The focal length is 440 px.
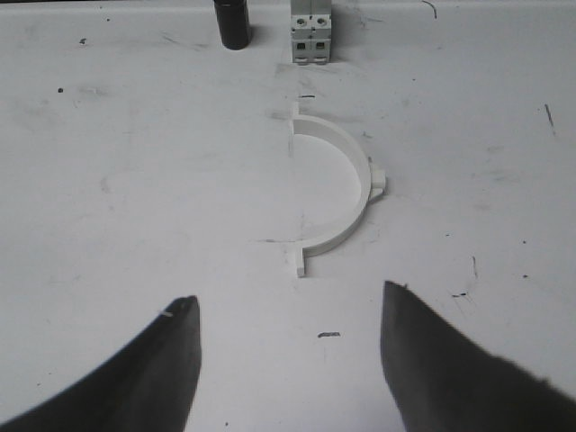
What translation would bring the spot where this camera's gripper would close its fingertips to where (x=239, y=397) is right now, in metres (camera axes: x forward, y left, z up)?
(0.177, 0.033, -0.094)

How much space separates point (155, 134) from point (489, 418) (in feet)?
1.229

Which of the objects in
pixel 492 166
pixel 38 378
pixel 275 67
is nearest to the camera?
pixel 38 378

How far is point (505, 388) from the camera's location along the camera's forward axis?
70 millimetres

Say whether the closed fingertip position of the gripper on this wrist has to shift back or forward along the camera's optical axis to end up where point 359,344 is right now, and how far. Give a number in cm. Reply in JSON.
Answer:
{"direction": "forward", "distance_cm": 18.9}

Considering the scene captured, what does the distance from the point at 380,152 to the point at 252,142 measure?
11.1 cm

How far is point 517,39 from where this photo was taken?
0.429 m

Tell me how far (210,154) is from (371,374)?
0.217m

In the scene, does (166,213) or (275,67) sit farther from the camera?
(275,67)

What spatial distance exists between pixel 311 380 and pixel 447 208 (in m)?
0.168

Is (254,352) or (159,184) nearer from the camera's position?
(254,352)

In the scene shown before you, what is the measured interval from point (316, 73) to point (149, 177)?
7.16 inches

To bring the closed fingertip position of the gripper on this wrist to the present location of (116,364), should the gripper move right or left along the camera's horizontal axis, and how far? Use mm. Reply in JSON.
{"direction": "left", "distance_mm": 34}

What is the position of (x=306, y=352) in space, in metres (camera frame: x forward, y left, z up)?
(0.305, -0.015, -0.101)

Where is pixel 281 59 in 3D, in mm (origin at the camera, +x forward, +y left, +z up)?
(430, 4, 141)

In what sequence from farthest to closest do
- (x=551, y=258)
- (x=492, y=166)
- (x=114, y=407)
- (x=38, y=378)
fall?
(x=492, y=166), (x=551, y=258), (x=38, y=378), (x=114, y=407)

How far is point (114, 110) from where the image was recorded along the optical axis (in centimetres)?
41.0

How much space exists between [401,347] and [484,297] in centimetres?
24.7

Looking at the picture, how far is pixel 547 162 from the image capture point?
36.5 centimetres

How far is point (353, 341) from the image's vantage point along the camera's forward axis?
0.307m

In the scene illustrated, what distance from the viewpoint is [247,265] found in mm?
336

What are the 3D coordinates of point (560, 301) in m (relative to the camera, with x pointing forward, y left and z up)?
(0.313, -0.193, -0.068)

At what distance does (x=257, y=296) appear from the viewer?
0.325 metres

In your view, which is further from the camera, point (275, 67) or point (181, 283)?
point (275, 67)

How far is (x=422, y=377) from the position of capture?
0.088 m

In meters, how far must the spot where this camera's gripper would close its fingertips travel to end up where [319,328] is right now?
0.204

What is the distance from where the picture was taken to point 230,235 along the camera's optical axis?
34.8 centimetres
